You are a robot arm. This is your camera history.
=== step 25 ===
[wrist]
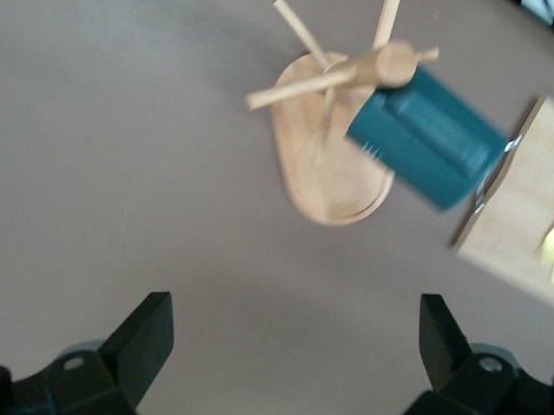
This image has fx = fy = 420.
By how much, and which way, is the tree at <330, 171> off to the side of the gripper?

Right by 20mm.

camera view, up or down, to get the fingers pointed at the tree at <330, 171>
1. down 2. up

2. up

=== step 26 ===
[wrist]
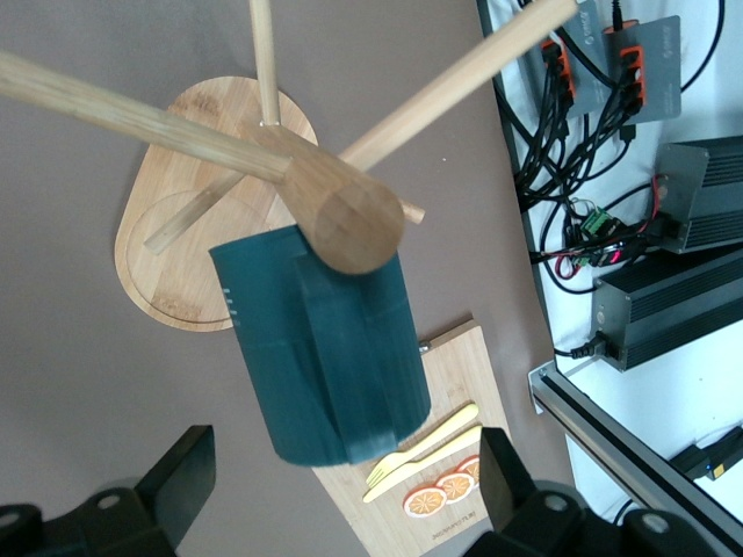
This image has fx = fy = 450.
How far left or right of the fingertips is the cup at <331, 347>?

Left by 2mm.

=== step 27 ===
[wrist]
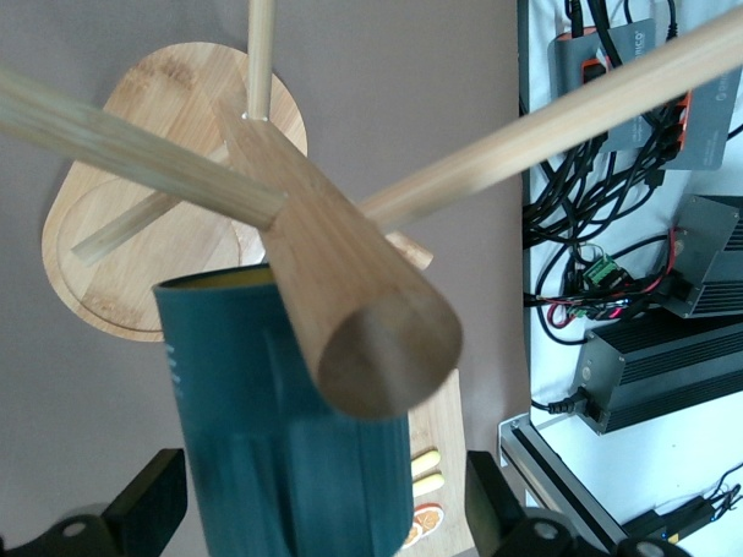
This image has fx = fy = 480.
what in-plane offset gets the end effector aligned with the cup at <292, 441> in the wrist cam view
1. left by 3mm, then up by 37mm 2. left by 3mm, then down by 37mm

1. left by 3mm, then up by 37mm

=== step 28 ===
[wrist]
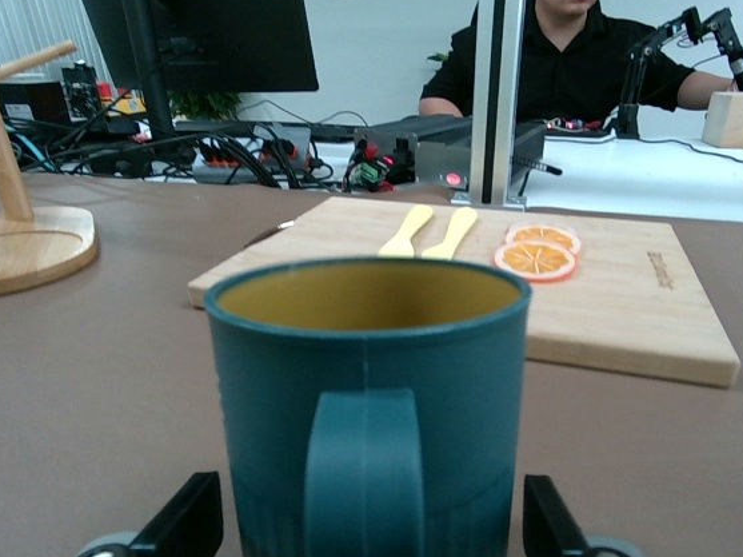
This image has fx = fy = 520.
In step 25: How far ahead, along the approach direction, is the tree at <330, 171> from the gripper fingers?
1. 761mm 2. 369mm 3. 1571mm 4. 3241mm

2. 369mm

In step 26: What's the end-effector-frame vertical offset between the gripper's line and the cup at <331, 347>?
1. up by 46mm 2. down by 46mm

1. up by 46mm

